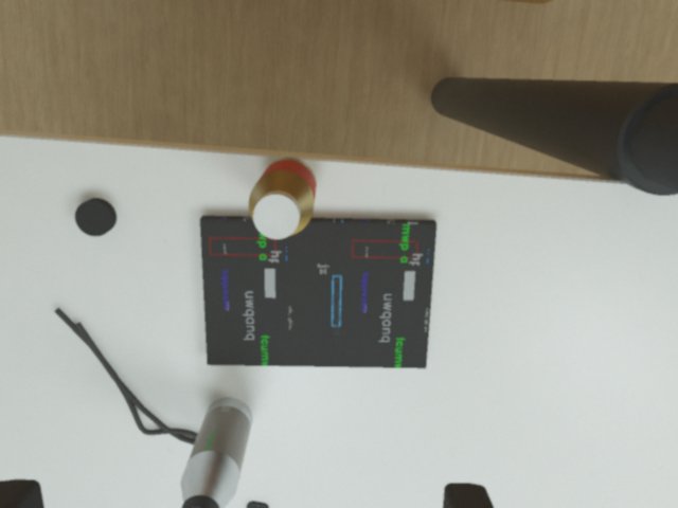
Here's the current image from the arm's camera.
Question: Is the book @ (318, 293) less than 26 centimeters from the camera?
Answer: no

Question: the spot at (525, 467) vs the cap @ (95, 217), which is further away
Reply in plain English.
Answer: For the spot at (525, 467) versus the cap @ (95, 217), the deeper object is the spot at (525, 467).

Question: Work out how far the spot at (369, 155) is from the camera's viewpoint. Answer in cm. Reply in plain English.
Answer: In camera coordinates, the spot at (369, 155) has a depth of 140.3 centimeters.

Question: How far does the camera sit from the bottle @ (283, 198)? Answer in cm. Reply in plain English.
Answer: From the lens, the bottle @ (283, 198) is about 37.7 centimeters away.

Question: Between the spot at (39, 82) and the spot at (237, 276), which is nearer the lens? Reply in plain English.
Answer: Between the spot at (237, 276) and the spot at (39, 82), the one closer to the camera is the spot at (237, 276).

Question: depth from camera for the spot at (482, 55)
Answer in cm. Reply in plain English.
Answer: The image puts the spot at (482, 55) at a depth of 133.8 centimeters.

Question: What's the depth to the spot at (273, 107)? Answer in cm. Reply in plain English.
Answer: From the viewpoint of this photo, the spot at (273, 107) is 136.8 centimeters away.

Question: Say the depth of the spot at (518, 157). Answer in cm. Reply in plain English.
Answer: The camera depth at the spot at (518, 157) is 140.8 centimeters.

